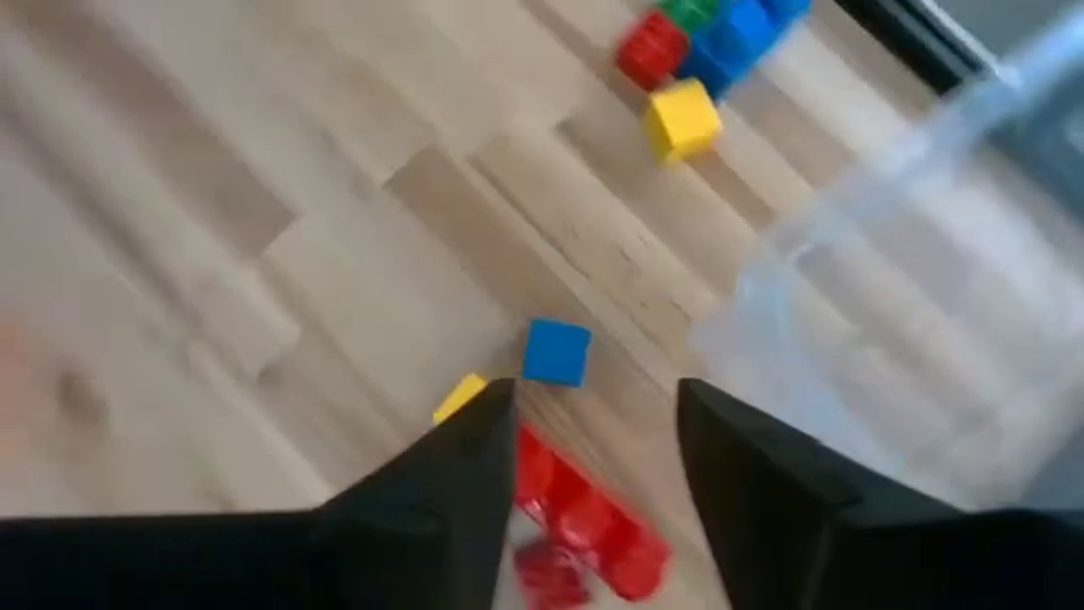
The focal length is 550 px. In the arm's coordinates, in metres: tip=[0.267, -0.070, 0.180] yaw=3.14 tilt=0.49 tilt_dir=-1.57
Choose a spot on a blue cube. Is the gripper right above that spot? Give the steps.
Blue cube: at (559, 341)
Where the gripper would land: (574, 387)
Offset right in the picture: about -0.007 m
Offset up in the picture: about 0.022 m
Picture right, in the arm's axes = (cos(yaw), sin(yaw)) = (cos(3.14), sin(3.14)) = (-1.000, 0.002)
Picture up, in the arm's axes = (-sin(yaw), cos(yaw)) = (-0.002, -1.000)
Move = offset right * picture right + offset up * picture up = -0.007 * (-1.000, 0.002) + 0.022 * (-0.002, -1.000) = (0.007, -0.022) m
Target = tip + move = (0.267, -0.070) + (0.007, -0.022) = (0.274, -0.092) m
Distance to move = sqrt(0.007^2 + (-0.022)^2) = 0.023 m
Lined up (within 0.02 m)? 0.023 >= 0.02, so no
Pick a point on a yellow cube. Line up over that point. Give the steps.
Yellow cube: at (683, 124)
Where the gripper would land: (574, 387)
Offset right in the picture: about 0.058 m
Offset up in the picture: about 0.137 m
Picture right, in the arm's axes = (cos(yaw), sin(yaw)) = (cos(3.14), sin(3.14)) = (-1.000, 0.002)
Picture up, in the arm's axes = (-sin(yaw), cos(yaw)) = (-0.002, -1.000)
Move = offset right * picture right + offset up * picture up = 0.058 * (-1.000, 0.002) + 0.137 * (-0.002, -1.000) = (-0.058, -0.137) m
Target = tip + move = (0.267, -0.070) + (-0.058, -0.137) = (0.209, -0.207) m
Distance to move = sqrt((-0.058)^2 + (-0.137)^2) = 0.149 m
Already lined up (within 0.02 m)? 0.149 >= 0.02, so no
